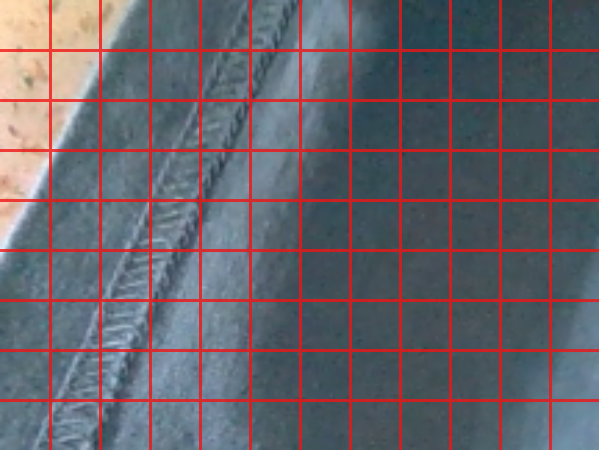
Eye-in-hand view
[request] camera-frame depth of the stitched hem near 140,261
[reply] around 10.1 cm
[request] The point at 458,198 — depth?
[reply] around 10.7 cm
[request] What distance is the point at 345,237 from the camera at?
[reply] around 10.4 cm
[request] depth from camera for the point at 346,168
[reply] around 10.5 cm
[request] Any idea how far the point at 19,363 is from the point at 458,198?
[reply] around 6.4 cm
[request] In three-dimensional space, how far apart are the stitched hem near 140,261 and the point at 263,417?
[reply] around 2.7 cm
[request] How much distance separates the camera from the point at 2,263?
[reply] around 9.8 cm
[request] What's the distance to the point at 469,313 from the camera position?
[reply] around 10.6 cm
